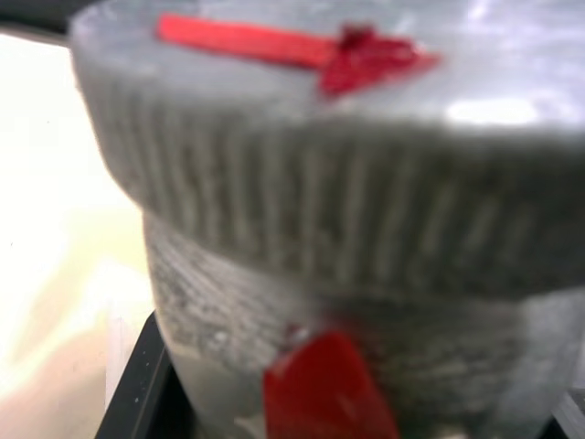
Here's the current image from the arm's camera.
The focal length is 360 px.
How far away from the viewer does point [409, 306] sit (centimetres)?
8.9
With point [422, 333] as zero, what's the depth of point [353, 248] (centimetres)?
5.8
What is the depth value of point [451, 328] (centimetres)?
7.3
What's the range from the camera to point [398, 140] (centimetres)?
11.8
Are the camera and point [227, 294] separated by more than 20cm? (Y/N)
N
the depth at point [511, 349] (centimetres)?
7.6
